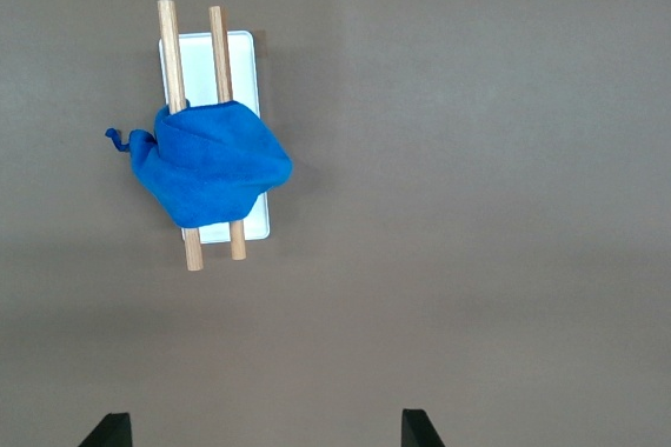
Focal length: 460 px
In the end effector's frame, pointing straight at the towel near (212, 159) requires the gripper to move up.
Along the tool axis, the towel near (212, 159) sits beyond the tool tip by 10.2 in.
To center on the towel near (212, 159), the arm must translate left.
